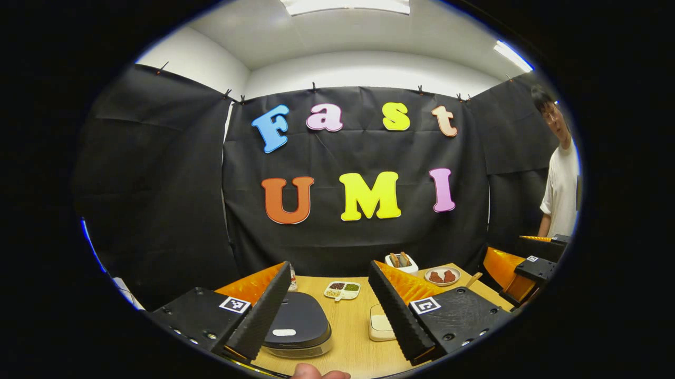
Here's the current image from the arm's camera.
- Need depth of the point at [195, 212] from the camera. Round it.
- About 67 centimetres
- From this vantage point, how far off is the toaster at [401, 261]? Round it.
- About 63 centimetres
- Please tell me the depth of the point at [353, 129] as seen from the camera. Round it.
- About 92 centimetres
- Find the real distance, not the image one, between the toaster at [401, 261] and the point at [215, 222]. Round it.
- About 102 centimetres
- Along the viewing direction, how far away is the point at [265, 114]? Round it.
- About 93 centimetres
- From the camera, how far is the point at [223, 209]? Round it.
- About 88 centimetres
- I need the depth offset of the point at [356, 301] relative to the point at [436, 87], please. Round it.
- About -32 centimetres
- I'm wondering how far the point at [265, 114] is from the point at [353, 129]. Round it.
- About 59 centimetres
